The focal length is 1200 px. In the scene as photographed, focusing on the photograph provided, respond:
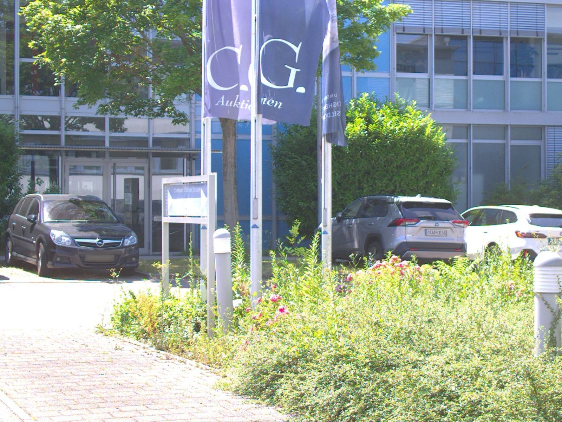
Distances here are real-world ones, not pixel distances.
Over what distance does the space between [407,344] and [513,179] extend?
93.8 ft

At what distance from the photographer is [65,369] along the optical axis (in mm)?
10367

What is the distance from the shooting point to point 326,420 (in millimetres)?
7695

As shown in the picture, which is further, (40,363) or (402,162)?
(402,162)

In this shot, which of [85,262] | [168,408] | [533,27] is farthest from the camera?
[533,27]

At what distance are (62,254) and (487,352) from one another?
15.0m

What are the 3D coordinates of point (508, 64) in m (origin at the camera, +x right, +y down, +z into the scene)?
(7.68, -4.92, 40.61)

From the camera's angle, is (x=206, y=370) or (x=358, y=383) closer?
(x=358, y=383)

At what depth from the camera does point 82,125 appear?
110 ft

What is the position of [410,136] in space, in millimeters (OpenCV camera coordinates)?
(3225, -1853, 30034)

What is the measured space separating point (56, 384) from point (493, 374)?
411 centimetres

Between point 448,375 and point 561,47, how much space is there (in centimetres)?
3627

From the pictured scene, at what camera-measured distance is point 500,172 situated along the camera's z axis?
117ft

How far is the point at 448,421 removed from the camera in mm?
6687

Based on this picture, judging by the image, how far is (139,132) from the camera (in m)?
32.4

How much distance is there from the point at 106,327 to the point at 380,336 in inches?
243

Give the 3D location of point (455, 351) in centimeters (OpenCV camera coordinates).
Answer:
(108, 87, 750)

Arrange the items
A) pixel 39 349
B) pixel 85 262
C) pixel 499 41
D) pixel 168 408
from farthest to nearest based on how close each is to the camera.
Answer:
pixel 499 41 > pixel 85 262 > pixel 39 349 > pixel 168 408

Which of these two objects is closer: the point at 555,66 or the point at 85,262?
the point at 85,262

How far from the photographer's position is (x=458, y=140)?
104 feet

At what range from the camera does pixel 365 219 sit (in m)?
25.6

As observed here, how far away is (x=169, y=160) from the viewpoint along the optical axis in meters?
36.0

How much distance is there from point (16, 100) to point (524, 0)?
15.2m
